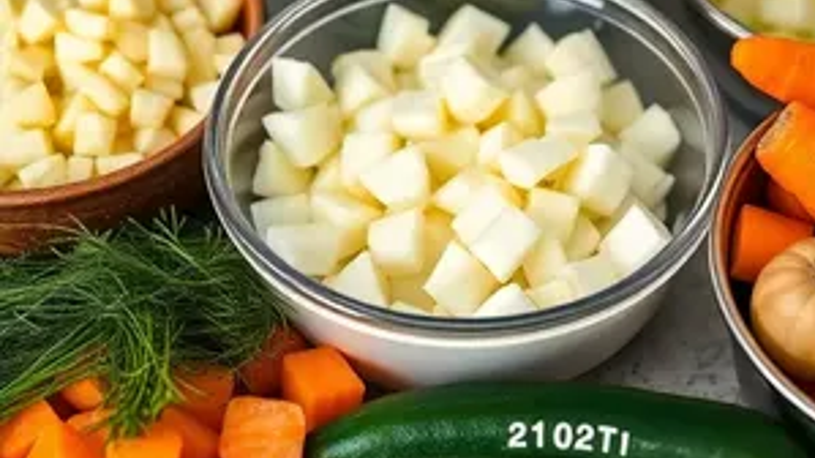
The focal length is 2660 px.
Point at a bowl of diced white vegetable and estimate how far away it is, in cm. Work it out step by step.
Pixel: (467, 164)
Edges: (205, 164), (723, 164)
Apparent size = 723 - 205 = 518 px
True size ≈ 19.3 cm
Depth = focal length * true size / apparent size = 2660 * 19.3 / 518 = 99.1 cm
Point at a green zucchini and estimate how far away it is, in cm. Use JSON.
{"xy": [584, 443], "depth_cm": 91.7}
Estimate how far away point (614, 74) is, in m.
1.037
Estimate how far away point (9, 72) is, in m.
1.005
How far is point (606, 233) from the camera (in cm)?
98.5
